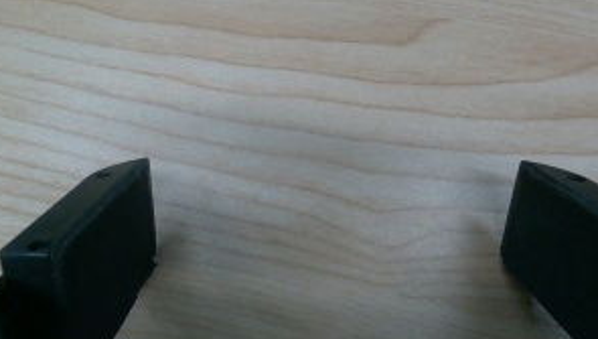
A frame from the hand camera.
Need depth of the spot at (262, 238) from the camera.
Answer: Around 4.1 inches.
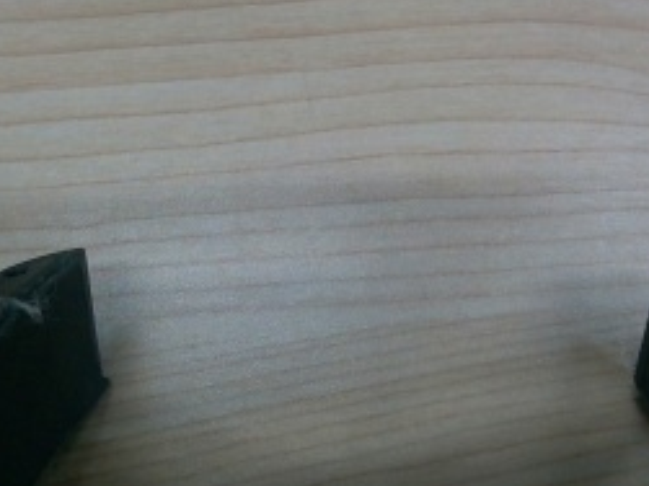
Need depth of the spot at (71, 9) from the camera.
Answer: Around 5.5 inches.
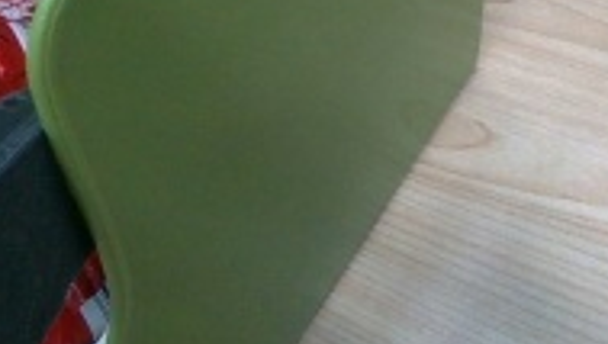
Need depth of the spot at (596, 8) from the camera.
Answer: Around 9.5 inches.
